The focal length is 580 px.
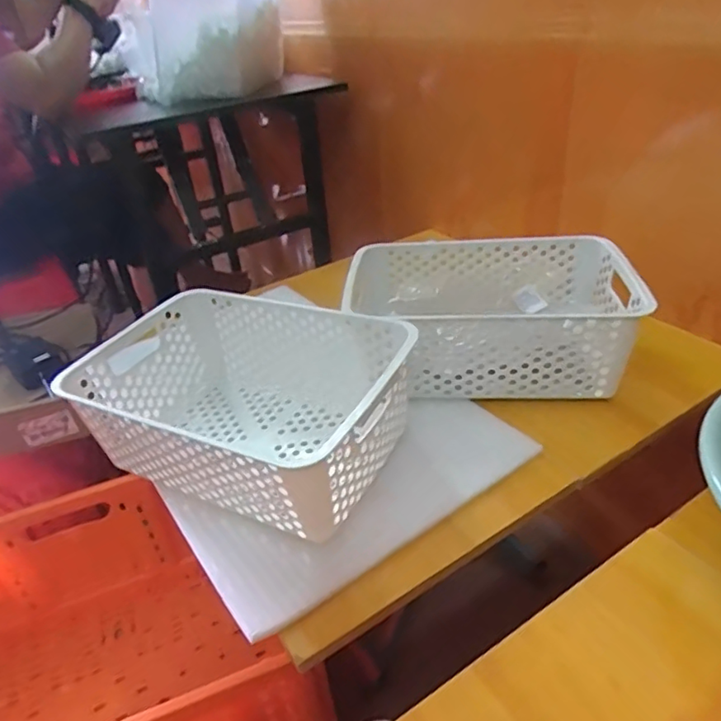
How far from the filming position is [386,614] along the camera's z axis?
45.2 centimetres

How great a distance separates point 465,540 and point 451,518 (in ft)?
0.076

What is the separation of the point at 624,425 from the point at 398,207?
927mm

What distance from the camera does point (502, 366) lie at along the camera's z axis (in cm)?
60.5

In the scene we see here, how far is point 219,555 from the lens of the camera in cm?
49.2

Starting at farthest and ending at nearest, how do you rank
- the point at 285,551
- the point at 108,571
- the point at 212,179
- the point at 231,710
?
the point at 212,179 → the point at 108,571 → the point at 231,710 → the point at 285,551

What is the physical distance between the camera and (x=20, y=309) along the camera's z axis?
110.9 cm

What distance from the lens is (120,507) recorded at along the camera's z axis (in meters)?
0.896

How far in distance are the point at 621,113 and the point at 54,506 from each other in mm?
965

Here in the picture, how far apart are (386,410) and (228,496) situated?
0.158m

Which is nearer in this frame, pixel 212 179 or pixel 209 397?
pixel 209 397

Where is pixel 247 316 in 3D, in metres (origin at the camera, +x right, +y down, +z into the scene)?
(-0.130, -0.051, 0.669)

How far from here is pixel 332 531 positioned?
49.7cm

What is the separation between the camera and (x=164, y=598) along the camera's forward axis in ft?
3.297

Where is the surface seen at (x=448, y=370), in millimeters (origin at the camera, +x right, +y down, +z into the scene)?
(94, 11, 620)

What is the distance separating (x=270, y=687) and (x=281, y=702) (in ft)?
0.121

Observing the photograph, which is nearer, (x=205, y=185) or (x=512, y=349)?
(x=512, y=349)

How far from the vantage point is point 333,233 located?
4.638 ft

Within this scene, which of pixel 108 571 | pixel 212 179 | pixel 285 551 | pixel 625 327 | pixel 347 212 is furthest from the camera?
pixel 212 179

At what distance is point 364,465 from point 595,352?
26.8cm

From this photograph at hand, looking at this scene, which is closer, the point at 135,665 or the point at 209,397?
the point at 209,397

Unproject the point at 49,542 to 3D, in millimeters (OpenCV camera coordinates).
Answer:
(-470, 275, 877)

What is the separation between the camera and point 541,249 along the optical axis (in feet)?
2.407
